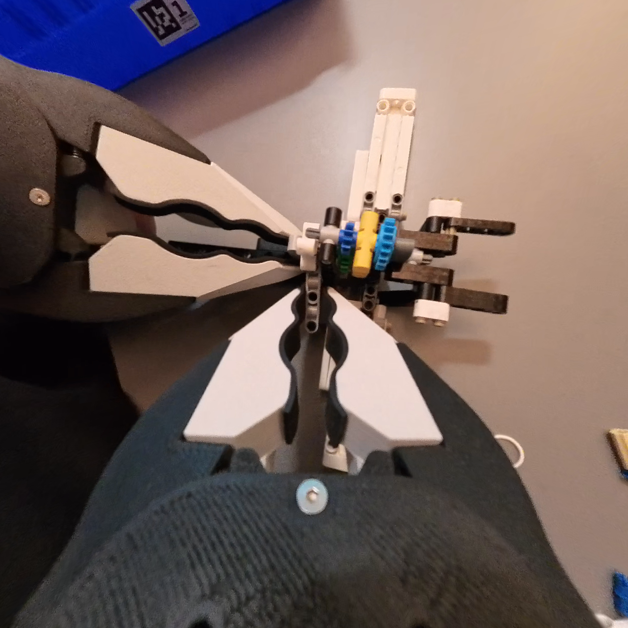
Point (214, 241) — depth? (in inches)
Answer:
Point (214, 241) sits about 8.0 inches away.
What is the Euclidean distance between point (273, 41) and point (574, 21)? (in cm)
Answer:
Just about 19.9 centimetres.
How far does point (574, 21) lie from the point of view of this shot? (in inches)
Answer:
Roughly 6.0 inches from the viewpoint.
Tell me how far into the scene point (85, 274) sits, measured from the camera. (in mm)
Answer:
Somewhere near 108 millimetres.
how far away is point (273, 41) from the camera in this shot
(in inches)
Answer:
I'd say 8.3 inches.
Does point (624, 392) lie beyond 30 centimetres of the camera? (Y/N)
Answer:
N
